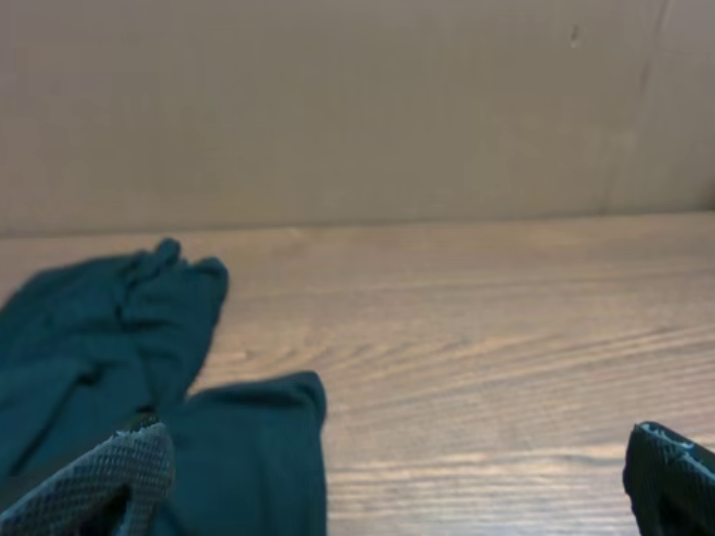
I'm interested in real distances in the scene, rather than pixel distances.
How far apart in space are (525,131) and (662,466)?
1.798ft

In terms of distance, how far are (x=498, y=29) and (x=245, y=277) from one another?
0.377 meters

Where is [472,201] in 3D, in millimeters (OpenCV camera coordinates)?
(150, -86, 618)

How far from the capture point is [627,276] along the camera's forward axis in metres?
0.488

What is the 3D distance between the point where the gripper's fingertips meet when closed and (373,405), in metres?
0.260

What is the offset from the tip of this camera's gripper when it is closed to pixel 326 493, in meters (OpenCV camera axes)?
(-0.025, 0.098, 0.190)

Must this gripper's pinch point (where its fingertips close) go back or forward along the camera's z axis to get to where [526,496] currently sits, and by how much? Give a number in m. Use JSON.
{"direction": "forward", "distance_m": 0.178}

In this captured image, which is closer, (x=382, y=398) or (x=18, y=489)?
(x=18, y=489)

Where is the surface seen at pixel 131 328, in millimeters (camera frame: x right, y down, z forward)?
(-185, 50, 415)

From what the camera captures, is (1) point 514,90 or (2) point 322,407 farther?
(1) point 514,90

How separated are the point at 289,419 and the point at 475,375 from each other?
0.470 feet

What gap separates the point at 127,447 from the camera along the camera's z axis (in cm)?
8.5

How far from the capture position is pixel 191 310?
44.1 centimetres

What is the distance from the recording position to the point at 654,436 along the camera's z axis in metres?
0.082

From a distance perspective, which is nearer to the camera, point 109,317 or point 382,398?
point 382,398

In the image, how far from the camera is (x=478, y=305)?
45.1 centimetres

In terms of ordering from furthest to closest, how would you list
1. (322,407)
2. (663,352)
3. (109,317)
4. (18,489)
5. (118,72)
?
(118,72), (109,317), (663,352), (322,407), (18,489)

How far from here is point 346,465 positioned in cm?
30.2

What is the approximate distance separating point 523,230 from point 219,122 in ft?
1.258

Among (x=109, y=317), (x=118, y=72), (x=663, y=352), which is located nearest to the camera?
(x=663, y=352)

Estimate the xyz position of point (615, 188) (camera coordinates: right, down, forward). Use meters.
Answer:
(0.343, -0.106, 0.614)

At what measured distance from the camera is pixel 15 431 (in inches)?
12.32

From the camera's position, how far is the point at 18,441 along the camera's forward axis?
30.6 centimetres

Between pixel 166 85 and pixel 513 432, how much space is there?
0.485 metres

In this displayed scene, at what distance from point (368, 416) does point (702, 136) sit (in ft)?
1.851

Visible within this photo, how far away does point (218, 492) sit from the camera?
27.6 cm

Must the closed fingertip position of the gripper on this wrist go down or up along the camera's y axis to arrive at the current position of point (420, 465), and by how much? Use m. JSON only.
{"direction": "down", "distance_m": 0.089}
